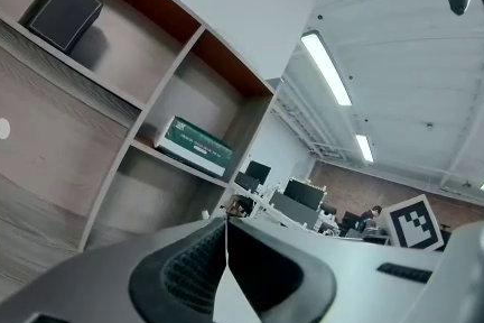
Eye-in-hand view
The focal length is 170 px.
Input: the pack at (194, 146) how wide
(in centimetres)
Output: 7.9
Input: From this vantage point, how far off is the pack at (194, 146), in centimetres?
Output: 34.1
